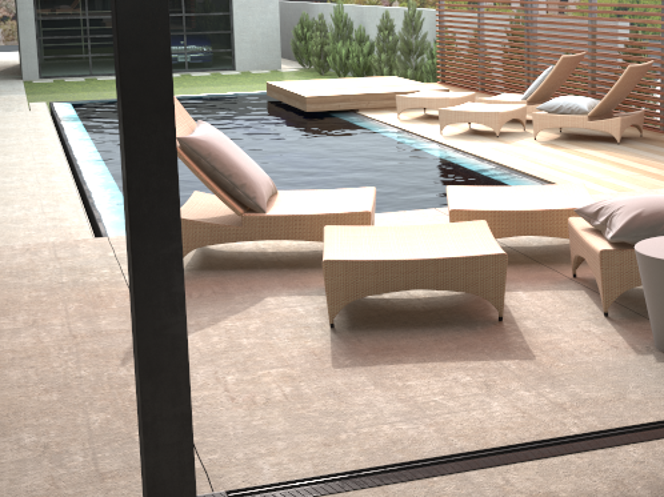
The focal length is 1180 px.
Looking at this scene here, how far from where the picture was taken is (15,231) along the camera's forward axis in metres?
8.68

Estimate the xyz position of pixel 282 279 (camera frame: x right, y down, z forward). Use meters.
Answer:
(-0.24, 0.15, 5.81)

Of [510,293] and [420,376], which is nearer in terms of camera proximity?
[420,376]

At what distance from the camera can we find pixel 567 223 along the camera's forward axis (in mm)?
5819

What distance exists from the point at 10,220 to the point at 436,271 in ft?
16.6

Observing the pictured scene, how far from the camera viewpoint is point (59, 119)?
15793 millimetres

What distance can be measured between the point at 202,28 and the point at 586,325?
28347mm

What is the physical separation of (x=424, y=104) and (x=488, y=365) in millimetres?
10312

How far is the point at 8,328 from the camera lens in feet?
17.0

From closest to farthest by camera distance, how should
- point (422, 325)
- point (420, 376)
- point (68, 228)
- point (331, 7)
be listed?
point (420, 376) < point (422, 325) < point (68, 228) < point (331, 7)

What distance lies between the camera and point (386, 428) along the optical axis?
3.85 meters

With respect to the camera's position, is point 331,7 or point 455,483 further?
point 331,7

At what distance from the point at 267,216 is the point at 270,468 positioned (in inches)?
97.5

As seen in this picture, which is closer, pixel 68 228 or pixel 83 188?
pixel 68 228

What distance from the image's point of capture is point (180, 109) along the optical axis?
6464 millimetres

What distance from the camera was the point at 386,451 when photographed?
3672mm

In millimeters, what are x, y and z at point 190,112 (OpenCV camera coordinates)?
(-1915, -1851, 16141)

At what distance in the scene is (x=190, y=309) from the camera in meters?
5.34

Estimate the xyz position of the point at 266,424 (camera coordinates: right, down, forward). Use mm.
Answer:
(-213, 576, 3940)

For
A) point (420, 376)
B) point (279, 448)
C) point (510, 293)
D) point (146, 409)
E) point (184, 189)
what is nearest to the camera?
point (146, 409)

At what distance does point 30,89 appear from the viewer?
28.1m

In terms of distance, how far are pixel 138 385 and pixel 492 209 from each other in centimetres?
314

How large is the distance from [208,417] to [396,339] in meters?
1.03
